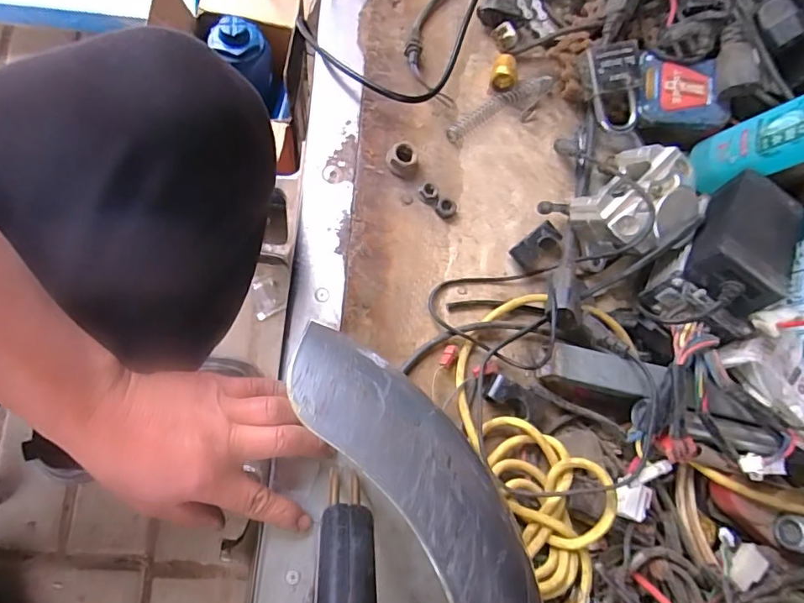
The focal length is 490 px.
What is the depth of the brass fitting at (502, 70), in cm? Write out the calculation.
Opposite edges: (503, 53), (503, 93)
Real size: about 3.5 cm
Apparent size = 93 - 53 = 40 px
Depth = focal length * real size / apparent size = 490 * 3.5 / 40 = 42.9 cm
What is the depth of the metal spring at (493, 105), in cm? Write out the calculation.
Opposite edges: (446, 133), (554, 83)
Real size: about 10.4 cm
Apparent size = sqrt((554 - 446)^2 + (133 - 83)^2) = 119 px
Depth = focal length * real size / apparent size = 490 * 10.4 / 119 = 42.8 cm
